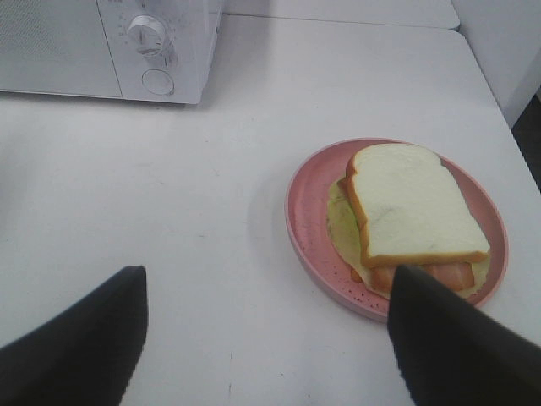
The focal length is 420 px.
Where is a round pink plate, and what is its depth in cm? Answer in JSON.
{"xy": [307, 196], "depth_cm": 44.0}
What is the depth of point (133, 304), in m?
0.107
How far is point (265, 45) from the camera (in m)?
0.628
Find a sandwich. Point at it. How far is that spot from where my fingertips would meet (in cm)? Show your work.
Where the fingertips would meet: at (271, 297), depth ≈ 12.0 cm
Sandwich: at (397, 209), depth ≈ 38.6 cm
Forward = object depth - fingertip depth = 38.6 - 12.0 = 26.6 cm
Right of the fingertips ≈ 11.6 cm
Down from the fingertips ≈ -1.2 cm
Straight-line distance = √(forward² + right² + down²) = √(26.6² + 11.6² + (-1.2)²) = 29.0 cm
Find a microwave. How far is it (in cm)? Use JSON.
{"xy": [130, 50], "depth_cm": 45.8}
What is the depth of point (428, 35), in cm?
66.6
